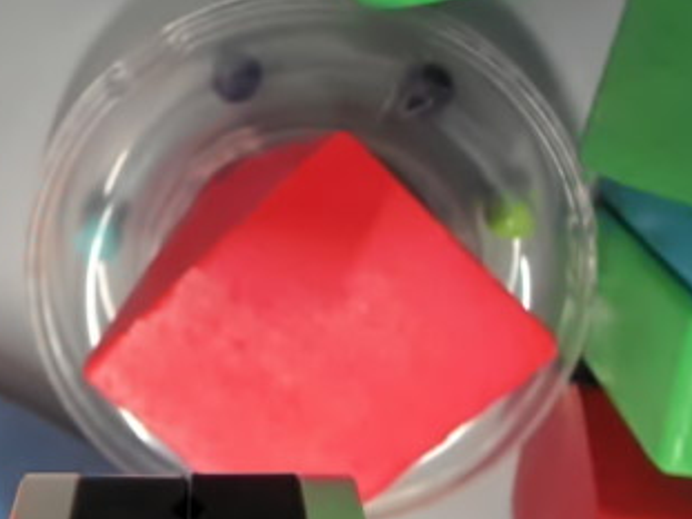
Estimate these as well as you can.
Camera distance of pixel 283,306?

14.4 cm

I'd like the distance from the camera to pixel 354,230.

14.1 cm

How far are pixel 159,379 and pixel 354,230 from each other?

3.2 cm

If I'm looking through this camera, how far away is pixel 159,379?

14.5 cm

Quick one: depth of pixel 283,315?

14.4 cm

